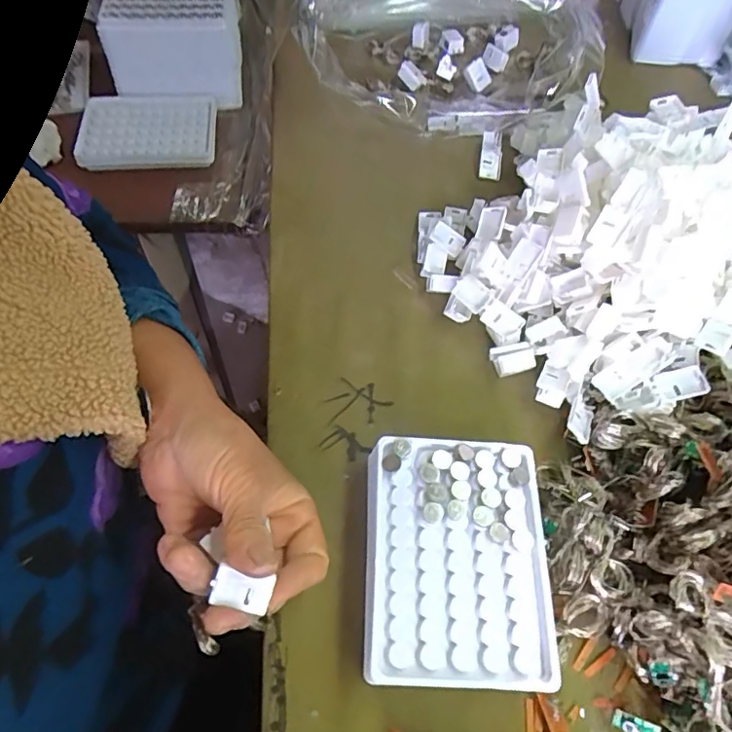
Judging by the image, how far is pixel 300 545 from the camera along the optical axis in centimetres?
29.0

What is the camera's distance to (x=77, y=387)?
267 mm

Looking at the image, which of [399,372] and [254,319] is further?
[254,319]

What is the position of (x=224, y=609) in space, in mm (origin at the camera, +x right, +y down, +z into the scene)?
(-64, 110, 246)

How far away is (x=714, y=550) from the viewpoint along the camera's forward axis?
0.962ft

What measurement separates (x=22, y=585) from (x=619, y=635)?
302 millimetres

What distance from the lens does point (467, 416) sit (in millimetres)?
382

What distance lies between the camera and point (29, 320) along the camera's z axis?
267mm

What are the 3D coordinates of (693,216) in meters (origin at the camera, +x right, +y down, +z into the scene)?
(0.209, -0.095, 0.350)

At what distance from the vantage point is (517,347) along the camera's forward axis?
14.93 inches

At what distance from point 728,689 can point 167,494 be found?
297 mm

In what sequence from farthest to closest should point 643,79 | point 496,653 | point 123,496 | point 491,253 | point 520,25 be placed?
point 643,79 > point 520,25 > point 491,253 > point 123,496 > point 496,653

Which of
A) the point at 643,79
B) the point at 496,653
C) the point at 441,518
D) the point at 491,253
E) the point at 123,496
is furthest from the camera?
the point at 643,79

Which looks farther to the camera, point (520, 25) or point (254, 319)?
point (254, 319)

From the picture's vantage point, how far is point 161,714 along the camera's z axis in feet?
1.231

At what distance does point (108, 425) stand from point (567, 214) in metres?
0.318

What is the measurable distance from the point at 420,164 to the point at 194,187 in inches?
8.65

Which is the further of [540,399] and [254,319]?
[254,319]

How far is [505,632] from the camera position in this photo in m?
0.284

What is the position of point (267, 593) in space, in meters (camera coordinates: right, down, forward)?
(-0.046, 0.105, 0.253)

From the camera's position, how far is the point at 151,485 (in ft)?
0.988

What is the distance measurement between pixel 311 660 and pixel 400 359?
0.647 feet

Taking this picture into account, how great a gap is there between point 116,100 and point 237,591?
0.537 meters
